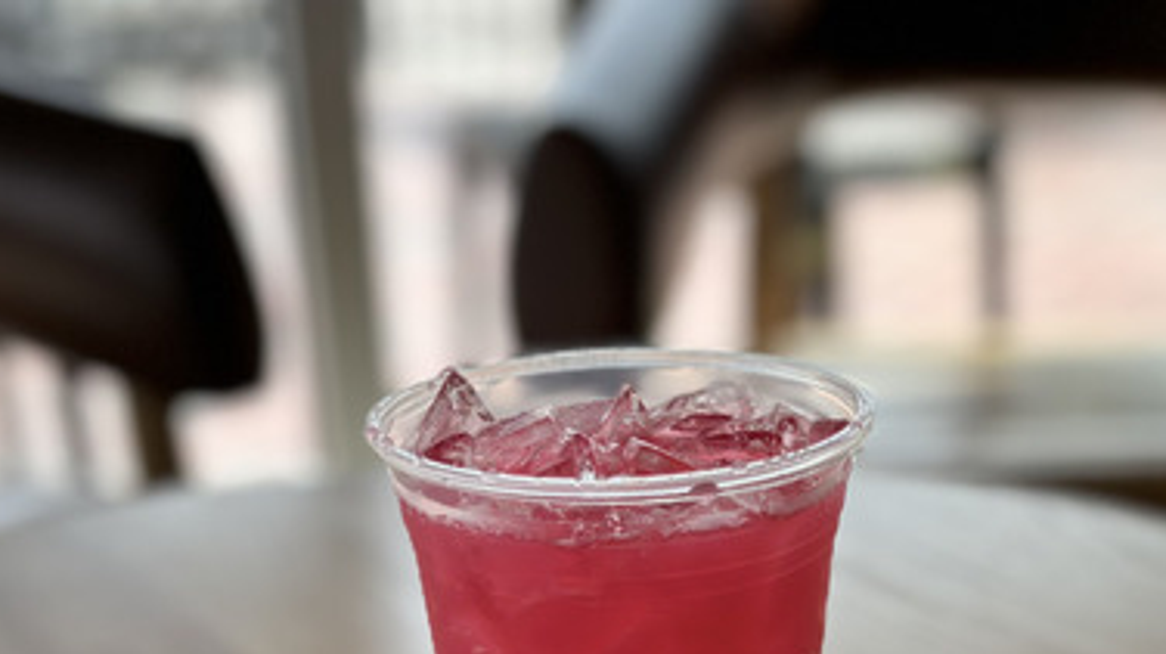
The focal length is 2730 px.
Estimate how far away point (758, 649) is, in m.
0.539
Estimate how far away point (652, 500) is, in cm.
51.1
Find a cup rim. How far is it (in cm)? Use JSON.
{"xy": [624, 488], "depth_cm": 50.8}
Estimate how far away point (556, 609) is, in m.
0.526
